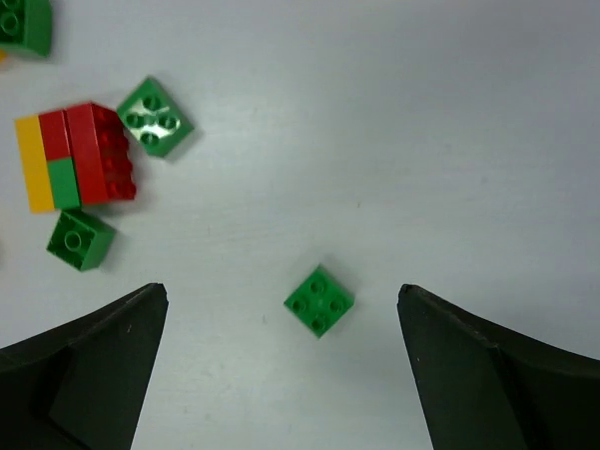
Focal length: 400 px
- Relative distance to fingertips: is the small green brick at column 80, row 240 or the long yellow plastic brick at column 27, row 127 closer?
= small green brick
